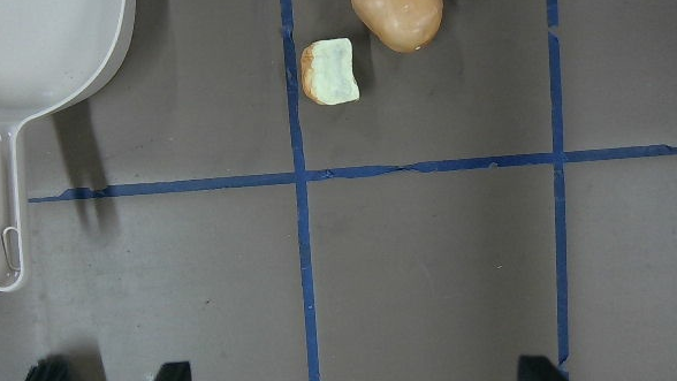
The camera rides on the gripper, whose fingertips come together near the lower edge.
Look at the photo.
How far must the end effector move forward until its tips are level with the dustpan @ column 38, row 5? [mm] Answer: I'd say 325 mm.
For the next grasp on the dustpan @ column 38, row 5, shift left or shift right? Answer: That's left.
